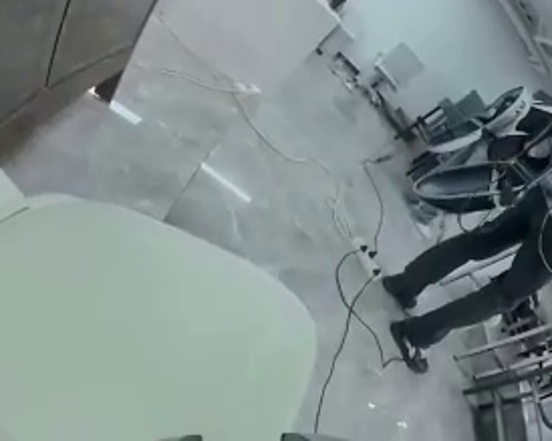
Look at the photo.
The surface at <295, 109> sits 1.957 m from the camera.
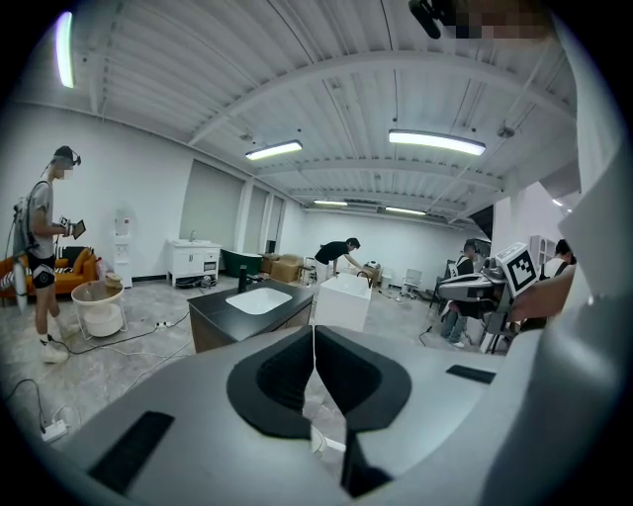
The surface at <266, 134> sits 2.120 m from the camera.
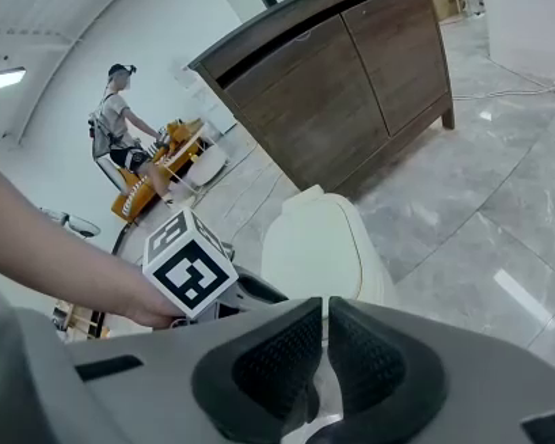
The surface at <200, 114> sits 2.913 m from the camera.
